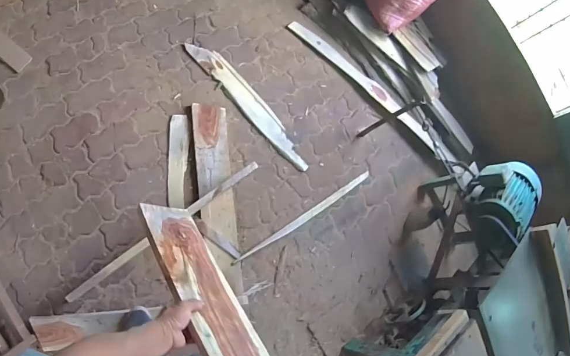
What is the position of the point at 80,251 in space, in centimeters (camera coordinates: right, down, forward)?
(-75.8, 27.0, 116.5)

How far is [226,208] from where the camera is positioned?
1.404 meters

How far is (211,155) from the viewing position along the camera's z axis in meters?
1.432

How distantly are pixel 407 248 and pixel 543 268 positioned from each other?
839 millimetres

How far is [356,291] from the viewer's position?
1.609 meters

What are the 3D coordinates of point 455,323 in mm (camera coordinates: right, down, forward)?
(429, 345, 757)

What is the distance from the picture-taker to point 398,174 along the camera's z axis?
1.893m

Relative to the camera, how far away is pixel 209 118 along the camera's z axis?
4.844 feet

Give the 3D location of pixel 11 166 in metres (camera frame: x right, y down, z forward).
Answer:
(-1.074, -0.065, 1.118)

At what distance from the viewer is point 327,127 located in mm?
1737

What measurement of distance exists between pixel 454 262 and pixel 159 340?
1.879 metres

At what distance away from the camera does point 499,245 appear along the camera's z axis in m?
1.352

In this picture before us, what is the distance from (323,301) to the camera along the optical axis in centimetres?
151.8

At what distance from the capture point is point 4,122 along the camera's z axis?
3.771 ft

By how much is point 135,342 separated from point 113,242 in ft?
2.852
